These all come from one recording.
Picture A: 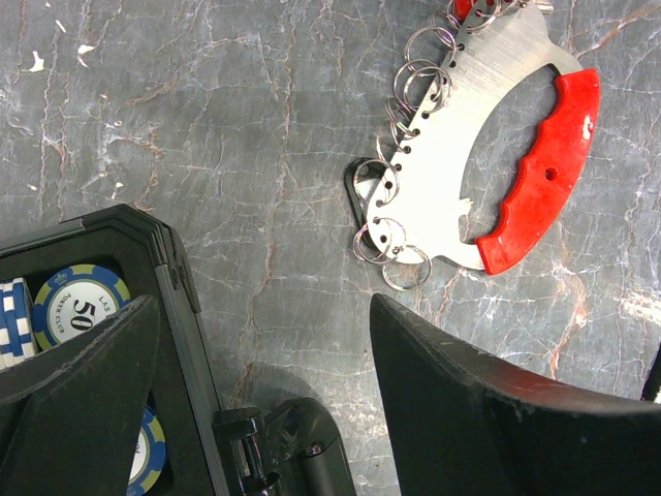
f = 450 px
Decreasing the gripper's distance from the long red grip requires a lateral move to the right.
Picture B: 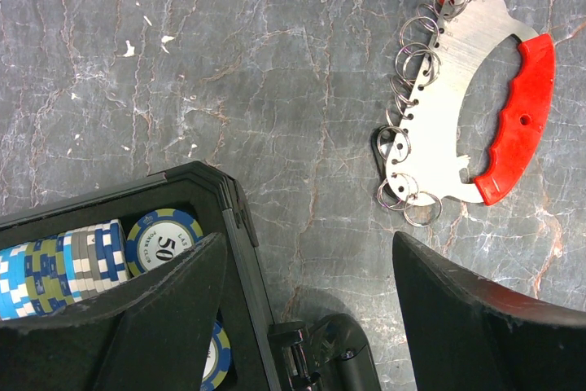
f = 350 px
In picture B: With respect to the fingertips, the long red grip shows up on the right side of the frame.
